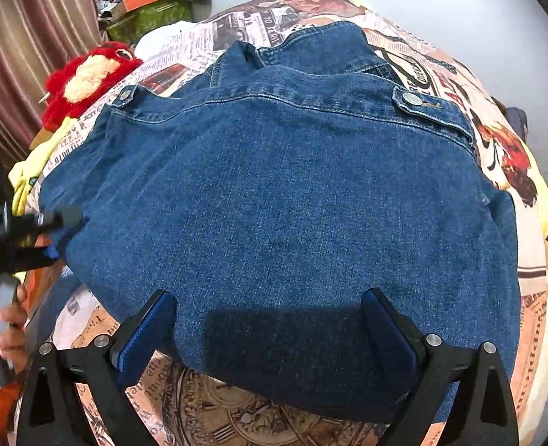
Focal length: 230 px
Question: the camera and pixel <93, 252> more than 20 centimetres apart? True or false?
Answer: False

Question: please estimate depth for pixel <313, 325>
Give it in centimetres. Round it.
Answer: 10 centimetres

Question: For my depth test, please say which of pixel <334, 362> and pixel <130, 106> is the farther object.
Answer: Pixel <130, 106>

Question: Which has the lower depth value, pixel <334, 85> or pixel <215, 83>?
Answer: Pixel <334, 85>

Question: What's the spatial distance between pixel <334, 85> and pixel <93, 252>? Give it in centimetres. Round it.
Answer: 22 centimetres

